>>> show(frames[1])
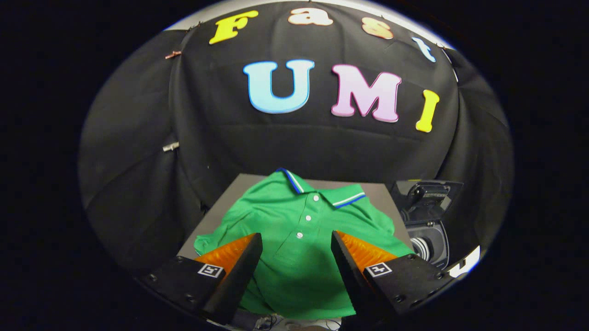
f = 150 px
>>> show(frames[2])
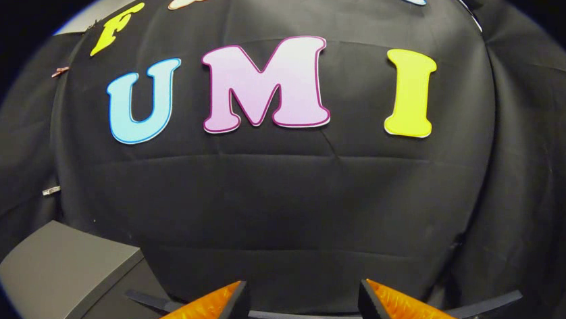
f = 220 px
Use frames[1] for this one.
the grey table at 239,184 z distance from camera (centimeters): 33.1
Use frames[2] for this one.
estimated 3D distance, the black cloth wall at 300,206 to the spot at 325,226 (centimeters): 11.1
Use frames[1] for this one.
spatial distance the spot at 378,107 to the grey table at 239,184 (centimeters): 72.6
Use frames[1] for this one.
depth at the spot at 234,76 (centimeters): 52.1
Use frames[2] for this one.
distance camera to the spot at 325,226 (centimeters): 64.0
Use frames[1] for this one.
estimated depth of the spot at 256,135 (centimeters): 71.5
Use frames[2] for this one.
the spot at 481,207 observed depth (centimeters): 54.2
